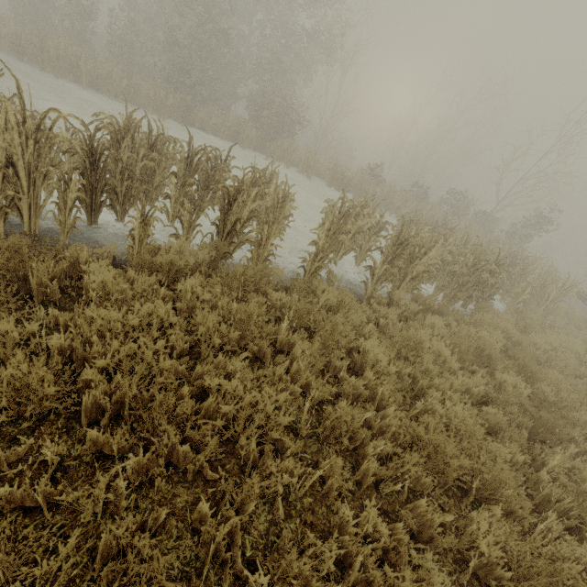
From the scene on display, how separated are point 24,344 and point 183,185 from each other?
4.74 metres

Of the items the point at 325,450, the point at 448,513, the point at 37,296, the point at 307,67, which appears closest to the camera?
the point at 325,450

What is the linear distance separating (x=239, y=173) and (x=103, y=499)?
1453cm

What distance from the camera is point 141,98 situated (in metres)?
19.5

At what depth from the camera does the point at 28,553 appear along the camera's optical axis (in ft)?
6.11

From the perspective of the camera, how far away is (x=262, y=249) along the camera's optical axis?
17.4 ft

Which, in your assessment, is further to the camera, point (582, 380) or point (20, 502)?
point (582, 380)

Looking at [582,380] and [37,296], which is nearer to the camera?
[37,296]

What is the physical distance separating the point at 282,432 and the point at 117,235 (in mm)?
4724

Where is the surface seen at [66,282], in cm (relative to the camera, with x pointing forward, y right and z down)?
(384, -297, -14)

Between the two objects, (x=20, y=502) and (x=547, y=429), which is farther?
(x=547, y=429)

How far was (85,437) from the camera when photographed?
8.21 ft

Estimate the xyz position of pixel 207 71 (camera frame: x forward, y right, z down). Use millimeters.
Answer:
(20984, -6131, -15837)

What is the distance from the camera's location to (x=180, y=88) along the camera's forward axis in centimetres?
1970

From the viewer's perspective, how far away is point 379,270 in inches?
262

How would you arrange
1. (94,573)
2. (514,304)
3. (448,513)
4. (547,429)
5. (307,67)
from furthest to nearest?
(307,67), (514,304), (547,429), (448,513), (94,573)

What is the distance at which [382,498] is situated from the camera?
3.05 meters

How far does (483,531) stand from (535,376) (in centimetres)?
426

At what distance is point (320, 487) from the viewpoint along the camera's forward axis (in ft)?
9.53

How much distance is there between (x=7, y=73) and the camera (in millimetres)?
13062

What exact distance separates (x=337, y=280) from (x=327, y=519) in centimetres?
426

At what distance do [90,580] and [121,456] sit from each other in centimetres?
78

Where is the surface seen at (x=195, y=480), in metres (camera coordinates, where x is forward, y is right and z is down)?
(2.55, -0.85, 1.62)
